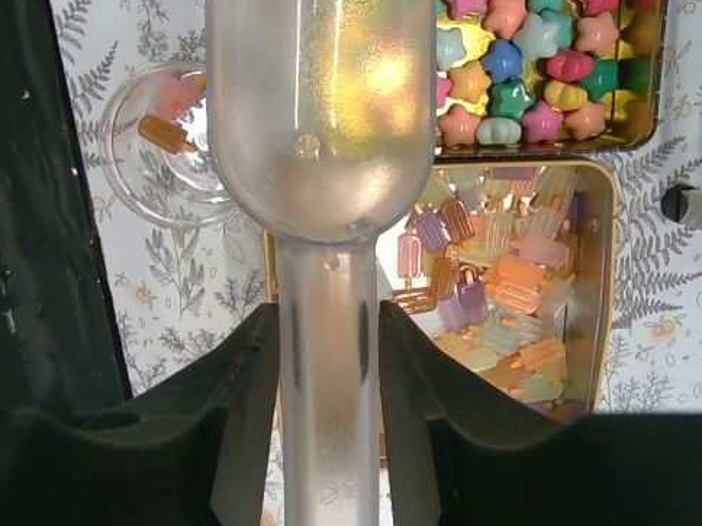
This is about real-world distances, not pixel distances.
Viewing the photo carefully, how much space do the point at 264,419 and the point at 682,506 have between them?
0.318ft

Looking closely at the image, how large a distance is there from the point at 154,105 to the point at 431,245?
0.183 m

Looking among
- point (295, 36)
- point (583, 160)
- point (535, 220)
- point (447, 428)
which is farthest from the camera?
point (535, 220)

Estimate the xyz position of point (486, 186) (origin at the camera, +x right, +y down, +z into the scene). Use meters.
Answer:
(0.079, -0.045, 0.333)

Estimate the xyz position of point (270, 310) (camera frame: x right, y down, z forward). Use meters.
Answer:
(-0.019, 0.011, 0.137)

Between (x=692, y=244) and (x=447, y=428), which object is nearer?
(x=447, y=428)

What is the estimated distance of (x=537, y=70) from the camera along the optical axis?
0.316m

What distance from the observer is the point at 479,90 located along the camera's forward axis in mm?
312

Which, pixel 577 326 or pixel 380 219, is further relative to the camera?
pixel 577 326

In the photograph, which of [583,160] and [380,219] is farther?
[583,160]

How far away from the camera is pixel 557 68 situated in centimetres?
30.3

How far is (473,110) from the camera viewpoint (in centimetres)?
32.3

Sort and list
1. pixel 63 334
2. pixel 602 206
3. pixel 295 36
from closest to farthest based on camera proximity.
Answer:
pixel 295 36 → pixel 602 206 → pixel 63 334

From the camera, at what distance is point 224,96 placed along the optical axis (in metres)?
0.126

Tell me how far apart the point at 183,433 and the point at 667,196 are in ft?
1.173

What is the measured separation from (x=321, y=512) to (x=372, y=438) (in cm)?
2.1

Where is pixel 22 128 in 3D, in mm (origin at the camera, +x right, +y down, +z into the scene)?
(-196, -81, 330)

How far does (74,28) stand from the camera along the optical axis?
0.312 meters

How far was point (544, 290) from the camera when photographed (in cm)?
35.2

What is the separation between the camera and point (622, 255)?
36.2 cm

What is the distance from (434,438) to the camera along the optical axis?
0.068 metres

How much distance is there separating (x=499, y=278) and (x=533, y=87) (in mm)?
113

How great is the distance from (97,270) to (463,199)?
23.3 centimetres
